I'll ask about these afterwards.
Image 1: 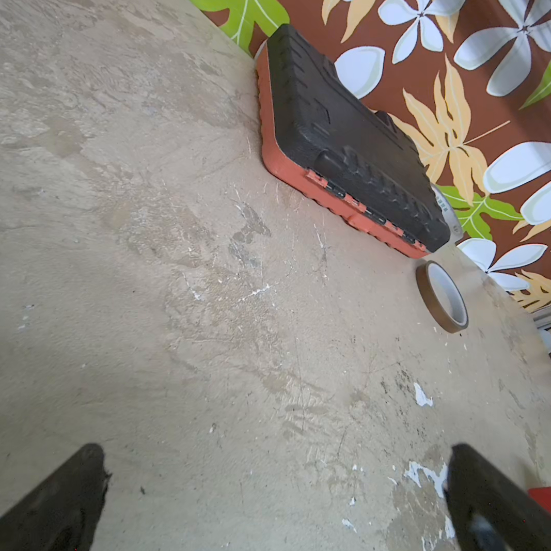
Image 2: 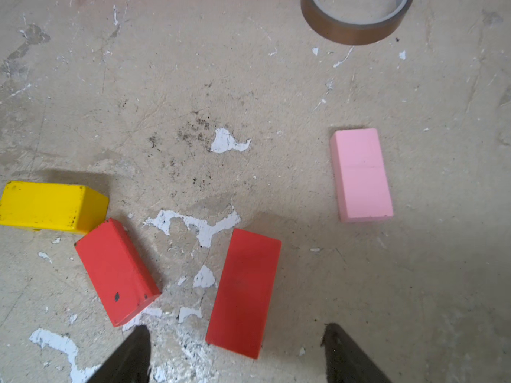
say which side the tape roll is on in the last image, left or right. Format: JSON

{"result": "right"}

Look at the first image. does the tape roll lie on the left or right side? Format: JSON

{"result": "right"}

